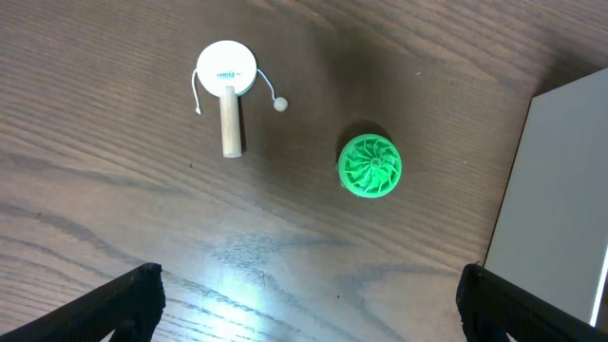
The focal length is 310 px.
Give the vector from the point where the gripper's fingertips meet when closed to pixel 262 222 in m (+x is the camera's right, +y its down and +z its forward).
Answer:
(-0.036, 0.010, 0.167)

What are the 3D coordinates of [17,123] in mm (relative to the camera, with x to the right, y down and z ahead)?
(-242, -40, 255)

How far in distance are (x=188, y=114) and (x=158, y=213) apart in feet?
0.287

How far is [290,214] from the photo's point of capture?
0.265m

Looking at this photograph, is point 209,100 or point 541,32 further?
point 541,32

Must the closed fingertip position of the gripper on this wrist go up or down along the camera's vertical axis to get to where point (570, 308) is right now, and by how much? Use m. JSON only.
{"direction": "down", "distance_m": 0.046}

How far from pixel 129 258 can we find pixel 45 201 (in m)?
0.084

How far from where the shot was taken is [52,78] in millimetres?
260

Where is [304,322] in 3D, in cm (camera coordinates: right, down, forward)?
(-0.2, 12.7, 25.8)

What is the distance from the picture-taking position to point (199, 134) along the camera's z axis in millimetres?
265

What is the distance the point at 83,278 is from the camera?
0.248 metres

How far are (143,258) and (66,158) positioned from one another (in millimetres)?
107

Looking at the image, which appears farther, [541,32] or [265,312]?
[541,32]

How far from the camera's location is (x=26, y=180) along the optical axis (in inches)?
9.90

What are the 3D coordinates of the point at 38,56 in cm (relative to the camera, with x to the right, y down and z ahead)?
(-23.0, -9.8, 26.1)

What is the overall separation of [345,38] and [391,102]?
2.86 inches

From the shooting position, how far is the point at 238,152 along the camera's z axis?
0.252m

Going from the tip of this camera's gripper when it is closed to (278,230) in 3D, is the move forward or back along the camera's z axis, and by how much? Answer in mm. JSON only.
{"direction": "forward", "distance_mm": 168}

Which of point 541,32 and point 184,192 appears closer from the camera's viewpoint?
point 184,192

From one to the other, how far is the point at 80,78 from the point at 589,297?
0.392 meters

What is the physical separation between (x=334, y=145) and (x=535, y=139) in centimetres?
16.8

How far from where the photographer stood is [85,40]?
265 mm

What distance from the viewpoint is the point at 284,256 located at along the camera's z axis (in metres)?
0.261

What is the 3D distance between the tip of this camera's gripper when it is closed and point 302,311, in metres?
0.183

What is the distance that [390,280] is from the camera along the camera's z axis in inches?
10.47
